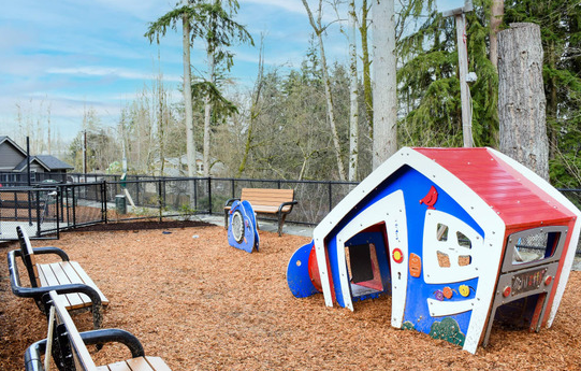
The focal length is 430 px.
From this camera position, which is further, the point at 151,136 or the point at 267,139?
the point at 151,136

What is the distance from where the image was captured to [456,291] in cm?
352

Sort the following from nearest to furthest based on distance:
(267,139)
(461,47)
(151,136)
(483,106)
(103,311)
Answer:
(103,311), (461,47), (483,106), (267,139), (151,136)

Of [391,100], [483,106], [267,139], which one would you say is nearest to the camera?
[391,100]

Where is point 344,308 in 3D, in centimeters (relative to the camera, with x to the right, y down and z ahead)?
(59, 133, 473)

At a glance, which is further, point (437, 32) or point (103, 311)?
point (437, 32)

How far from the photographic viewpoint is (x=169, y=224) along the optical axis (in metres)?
11.4

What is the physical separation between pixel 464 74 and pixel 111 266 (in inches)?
236

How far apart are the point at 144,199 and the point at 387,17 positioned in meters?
12.4

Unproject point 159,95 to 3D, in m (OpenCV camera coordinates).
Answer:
(-9.94, -6.86, 33.14)

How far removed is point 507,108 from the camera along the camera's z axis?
6.39 meters

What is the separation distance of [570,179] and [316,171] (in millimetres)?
11290

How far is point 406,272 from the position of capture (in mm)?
3903

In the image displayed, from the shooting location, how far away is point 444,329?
3.71 m

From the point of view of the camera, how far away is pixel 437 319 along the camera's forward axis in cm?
376

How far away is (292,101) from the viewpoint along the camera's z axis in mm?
22445

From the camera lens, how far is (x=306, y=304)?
493cm

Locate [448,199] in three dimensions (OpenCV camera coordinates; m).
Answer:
(1.30, 0.11, 3.53)

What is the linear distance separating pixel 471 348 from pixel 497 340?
1.52ft

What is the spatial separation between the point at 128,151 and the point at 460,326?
4982cm

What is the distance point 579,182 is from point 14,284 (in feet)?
43.7

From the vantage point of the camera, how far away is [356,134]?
15.2 metres

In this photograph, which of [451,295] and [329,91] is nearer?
[451,295]
